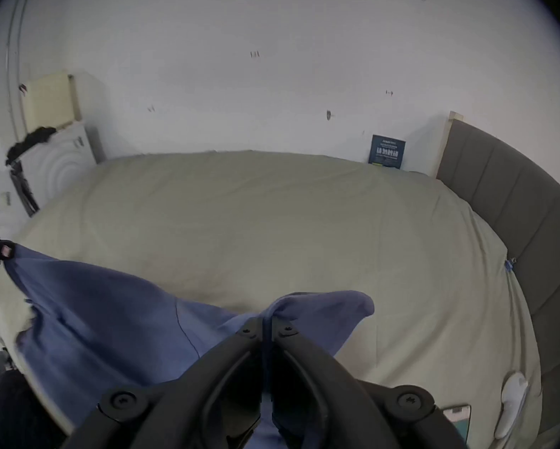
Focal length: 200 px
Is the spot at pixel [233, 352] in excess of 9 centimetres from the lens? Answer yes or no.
no
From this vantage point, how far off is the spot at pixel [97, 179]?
74.0 centimetres
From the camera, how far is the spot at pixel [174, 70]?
75.7 centimetres
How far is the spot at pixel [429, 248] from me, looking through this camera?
39.6 centimetres
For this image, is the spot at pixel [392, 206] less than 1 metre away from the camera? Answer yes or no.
yes
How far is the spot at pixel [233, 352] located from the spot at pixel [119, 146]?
162.0 centimetres
